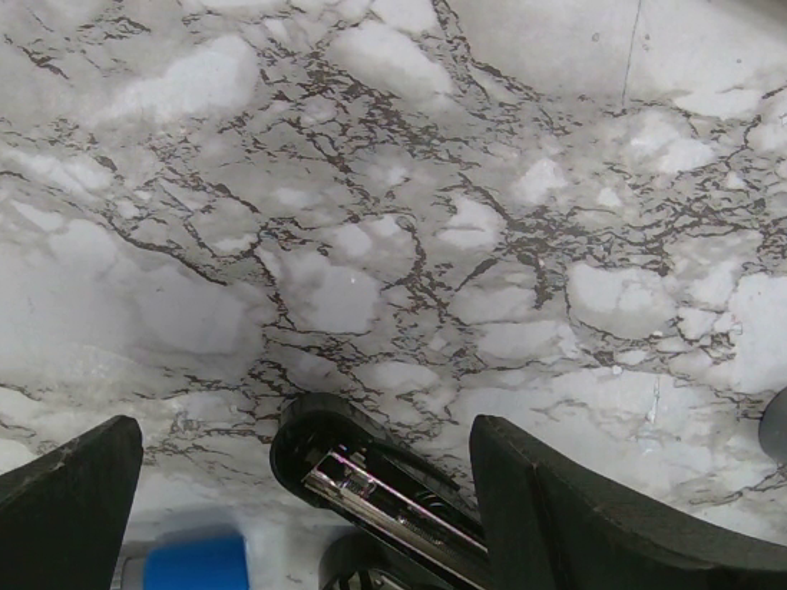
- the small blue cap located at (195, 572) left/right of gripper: Left.
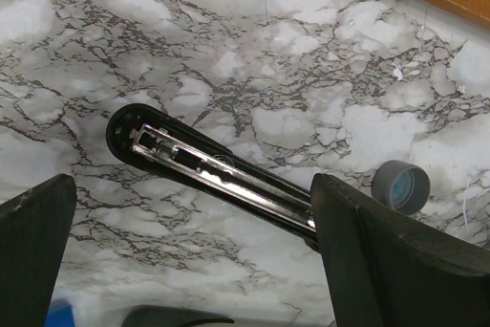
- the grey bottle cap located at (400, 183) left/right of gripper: Right.
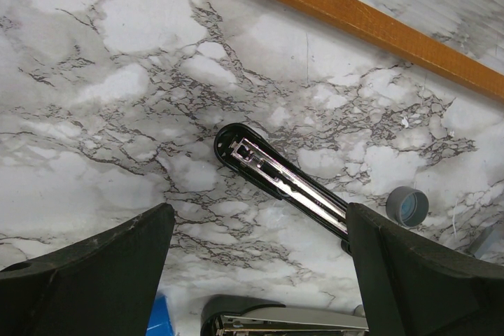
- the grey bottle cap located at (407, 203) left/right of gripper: Right.
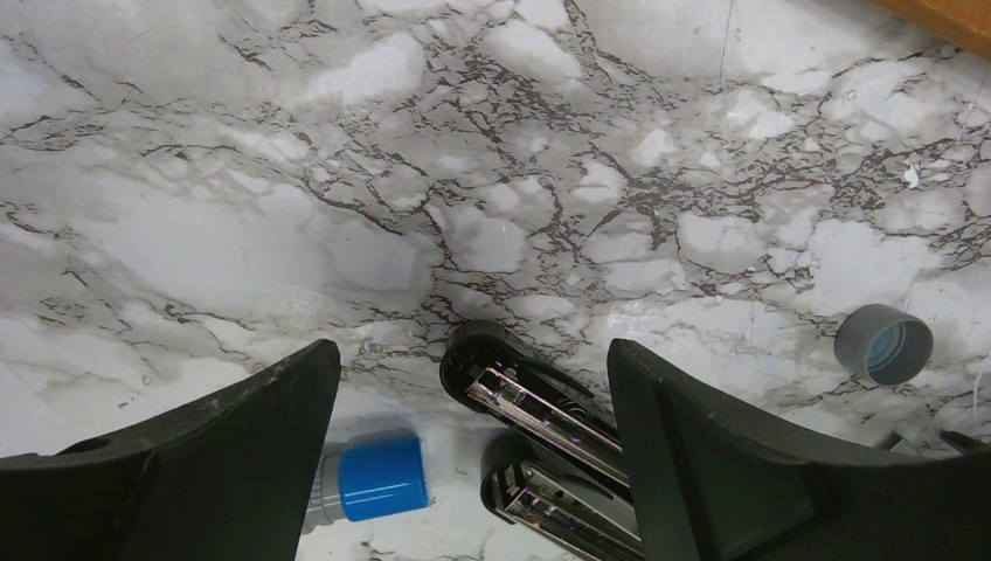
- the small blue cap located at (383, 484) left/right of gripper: Left.
